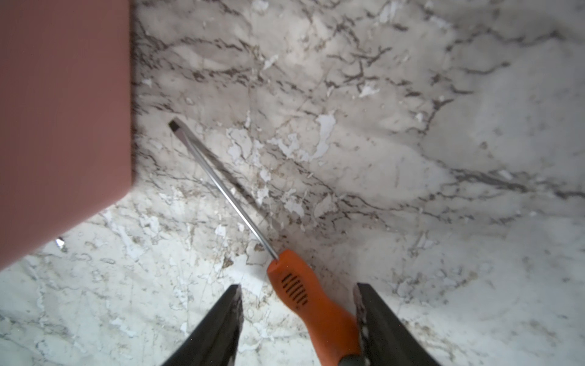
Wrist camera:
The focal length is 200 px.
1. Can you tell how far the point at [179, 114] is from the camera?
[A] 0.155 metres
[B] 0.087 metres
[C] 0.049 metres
B
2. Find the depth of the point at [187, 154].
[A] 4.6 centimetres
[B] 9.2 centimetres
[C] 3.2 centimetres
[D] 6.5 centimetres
B
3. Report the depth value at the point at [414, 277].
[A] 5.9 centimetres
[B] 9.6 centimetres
B
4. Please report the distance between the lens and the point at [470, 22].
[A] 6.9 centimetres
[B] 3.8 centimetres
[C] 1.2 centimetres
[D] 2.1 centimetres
A
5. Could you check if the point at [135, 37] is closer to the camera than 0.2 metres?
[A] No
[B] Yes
B
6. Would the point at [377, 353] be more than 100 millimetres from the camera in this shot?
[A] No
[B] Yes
A
